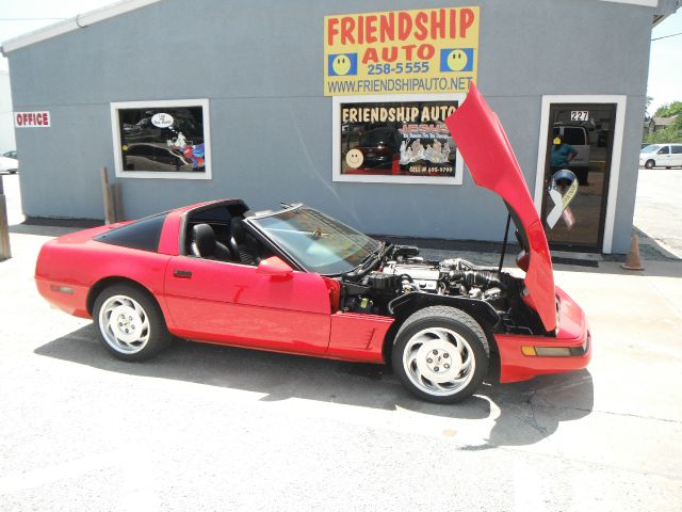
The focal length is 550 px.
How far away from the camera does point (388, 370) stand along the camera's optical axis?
4.37 m

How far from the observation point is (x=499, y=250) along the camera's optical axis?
8.85m

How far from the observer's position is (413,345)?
12.4 ft

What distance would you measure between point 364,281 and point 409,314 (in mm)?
418

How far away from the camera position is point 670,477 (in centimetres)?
299

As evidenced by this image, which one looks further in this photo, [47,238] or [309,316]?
[47,238]

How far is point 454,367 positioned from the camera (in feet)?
12.2

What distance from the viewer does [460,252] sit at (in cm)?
873

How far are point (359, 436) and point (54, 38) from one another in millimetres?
11184

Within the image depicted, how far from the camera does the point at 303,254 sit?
169 inches

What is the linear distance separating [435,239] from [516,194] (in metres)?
5.91

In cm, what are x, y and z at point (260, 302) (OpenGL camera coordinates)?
(-60, -34, -406)

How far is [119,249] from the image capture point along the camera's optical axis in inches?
181

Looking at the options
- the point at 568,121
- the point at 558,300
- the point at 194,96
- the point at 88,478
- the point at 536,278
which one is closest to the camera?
the point at 88,478

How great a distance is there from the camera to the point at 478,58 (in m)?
8.71

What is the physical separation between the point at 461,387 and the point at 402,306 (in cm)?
68

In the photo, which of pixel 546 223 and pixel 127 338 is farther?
pixel 546 223

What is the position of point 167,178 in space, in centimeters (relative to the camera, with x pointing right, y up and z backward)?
(-340, 152, -1076)

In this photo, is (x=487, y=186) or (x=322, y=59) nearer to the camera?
(x=487, y=186)

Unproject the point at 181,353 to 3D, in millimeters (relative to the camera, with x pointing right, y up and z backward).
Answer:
(-1384, -847, -4758)

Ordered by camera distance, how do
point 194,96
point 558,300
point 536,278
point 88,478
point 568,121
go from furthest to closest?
point 194,96
point 568,121
point 558,300
point 536,278
point 88,478

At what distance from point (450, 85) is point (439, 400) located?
639 centimetres

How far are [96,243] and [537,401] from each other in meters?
3.81
